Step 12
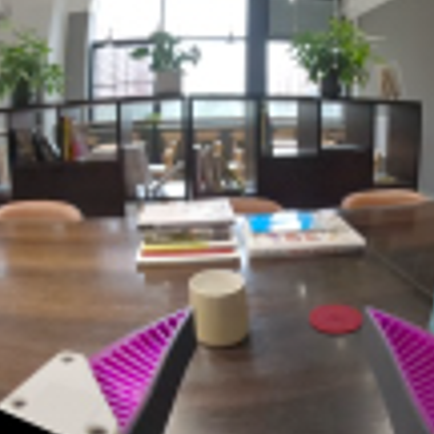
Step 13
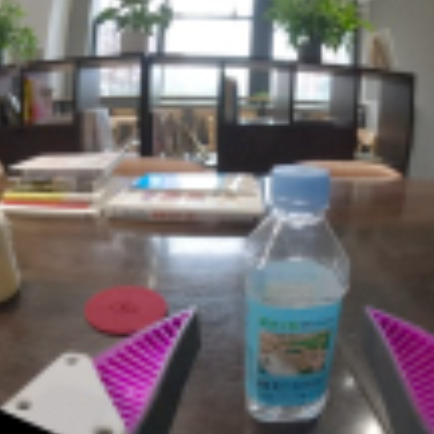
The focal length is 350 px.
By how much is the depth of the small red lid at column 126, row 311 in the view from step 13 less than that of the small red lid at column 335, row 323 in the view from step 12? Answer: 0.18 m
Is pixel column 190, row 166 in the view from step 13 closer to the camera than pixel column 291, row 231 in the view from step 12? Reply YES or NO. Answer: NO
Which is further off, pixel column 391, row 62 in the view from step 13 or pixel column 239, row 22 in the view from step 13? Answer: Pixel column 239, row 22 in the view from step 13
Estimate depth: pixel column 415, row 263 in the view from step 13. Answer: 0.44 m
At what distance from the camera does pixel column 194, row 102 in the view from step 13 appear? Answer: 6.22 m
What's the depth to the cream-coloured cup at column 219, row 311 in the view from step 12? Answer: 0.49 m
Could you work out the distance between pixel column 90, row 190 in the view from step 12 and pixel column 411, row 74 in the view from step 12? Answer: 4.87 m
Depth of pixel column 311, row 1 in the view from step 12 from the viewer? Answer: 6.05 m
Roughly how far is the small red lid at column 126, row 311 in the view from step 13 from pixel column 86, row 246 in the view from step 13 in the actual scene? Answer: 0.20 m
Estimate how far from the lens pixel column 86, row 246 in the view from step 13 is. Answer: 0.51 m
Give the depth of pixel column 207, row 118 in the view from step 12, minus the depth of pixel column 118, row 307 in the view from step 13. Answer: 5.94 m
